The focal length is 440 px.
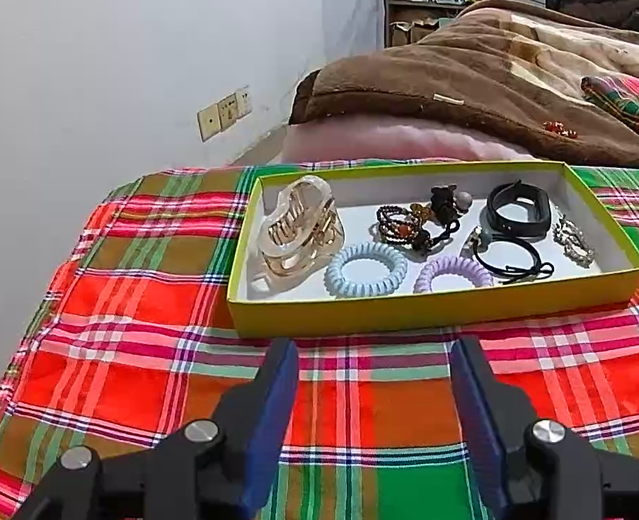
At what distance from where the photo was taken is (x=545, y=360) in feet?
0.752

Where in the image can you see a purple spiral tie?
[453, 274]

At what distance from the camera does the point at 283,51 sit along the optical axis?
1.438m

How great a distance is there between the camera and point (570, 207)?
0.334 meters

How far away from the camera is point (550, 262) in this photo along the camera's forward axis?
0.291 meters

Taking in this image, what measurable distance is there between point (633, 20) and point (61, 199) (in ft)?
8.217

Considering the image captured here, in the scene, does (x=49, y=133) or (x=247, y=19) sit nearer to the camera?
(x=49, y=133)

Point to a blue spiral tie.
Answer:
(366, 270)

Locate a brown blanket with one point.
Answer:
[485,74]

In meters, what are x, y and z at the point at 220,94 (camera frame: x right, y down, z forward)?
(-0.308, -0.490, 1.224)

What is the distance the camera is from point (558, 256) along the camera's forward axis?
0.971 ft

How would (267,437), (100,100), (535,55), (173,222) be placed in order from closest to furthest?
(267,437), (173,222), (535,55), (100,100)

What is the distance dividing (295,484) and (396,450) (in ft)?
0.176

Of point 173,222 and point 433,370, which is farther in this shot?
point 173,222

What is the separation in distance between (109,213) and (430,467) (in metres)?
0.362

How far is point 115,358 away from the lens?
0.258 m

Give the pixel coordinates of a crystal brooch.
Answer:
[574, 237]

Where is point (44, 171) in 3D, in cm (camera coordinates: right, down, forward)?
(-58.9, -17.5, 77.8)

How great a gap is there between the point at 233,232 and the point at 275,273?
7.8 centimetres

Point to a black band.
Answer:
(516, 207)

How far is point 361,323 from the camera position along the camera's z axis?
257mm

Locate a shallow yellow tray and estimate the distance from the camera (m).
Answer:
(436, 304), 0.247 m

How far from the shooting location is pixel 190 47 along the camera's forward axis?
3.453ft
